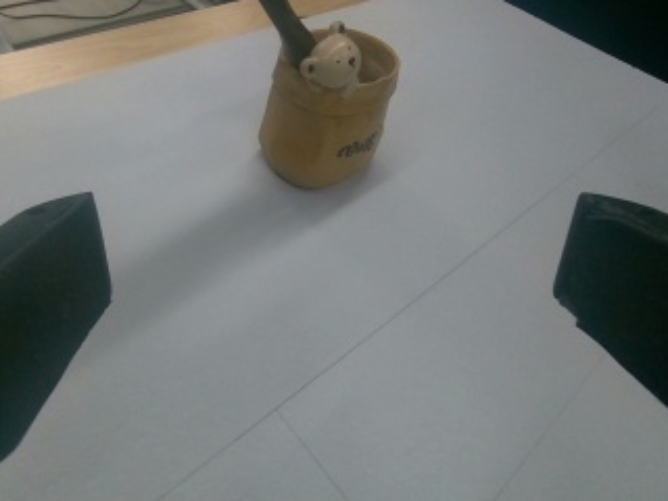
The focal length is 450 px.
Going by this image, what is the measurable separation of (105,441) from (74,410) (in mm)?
21

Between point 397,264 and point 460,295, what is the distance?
41mm

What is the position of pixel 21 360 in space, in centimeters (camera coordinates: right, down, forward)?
(-4.5, 1.6, 6.2)

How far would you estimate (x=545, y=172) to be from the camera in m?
0.37

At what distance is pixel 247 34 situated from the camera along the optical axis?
42.8cm

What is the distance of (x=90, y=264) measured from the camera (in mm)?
78

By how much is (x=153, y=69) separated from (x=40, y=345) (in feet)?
1.19

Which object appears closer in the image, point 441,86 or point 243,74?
point 243,74

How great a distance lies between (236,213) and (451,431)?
17.5cm

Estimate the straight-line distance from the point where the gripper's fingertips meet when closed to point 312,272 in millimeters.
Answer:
162

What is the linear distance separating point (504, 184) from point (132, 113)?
286 mm

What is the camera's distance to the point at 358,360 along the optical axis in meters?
0.24

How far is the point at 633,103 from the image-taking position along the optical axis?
1.545 feet

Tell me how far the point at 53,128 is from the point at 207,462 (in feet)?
0.83

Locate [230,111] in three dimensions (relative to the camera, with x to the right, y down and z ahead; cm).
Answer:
(-8.2, -10.9, 35.1)

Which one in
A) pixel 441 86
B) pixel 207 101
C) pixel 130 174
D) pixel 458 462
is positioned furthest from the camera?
pixel 441 86

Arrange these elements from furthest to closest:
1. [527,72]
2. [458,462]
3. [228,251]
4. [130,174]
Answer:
[527,72] > [130,174] > [228,251] > [458,462]

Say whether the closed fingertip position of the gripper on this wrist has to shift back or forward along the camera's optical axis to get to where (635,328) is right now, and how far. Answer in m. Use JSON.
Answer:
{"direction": "back", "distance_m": 0.031}

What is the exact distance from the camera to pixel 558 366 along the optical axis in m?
0.26

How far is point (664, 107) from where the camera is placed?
18.80 inches

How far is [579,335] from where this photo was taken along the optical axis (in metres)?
0.28

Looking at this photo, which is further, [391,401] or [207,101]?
[207,101]

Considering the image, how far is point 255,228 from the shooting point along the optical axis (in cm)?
28.2

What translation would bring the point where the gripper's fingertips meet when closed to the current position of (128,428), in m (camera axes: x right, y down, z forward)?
(-0.089, 0.084, 0.087)

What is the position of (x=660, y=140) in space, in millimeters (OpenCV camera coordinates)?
(298, -101, 434)

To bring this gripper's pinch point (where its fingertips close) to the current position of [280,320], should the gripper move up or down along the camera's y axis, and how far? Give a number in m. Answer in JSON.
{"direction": "down", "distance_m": 0.042}
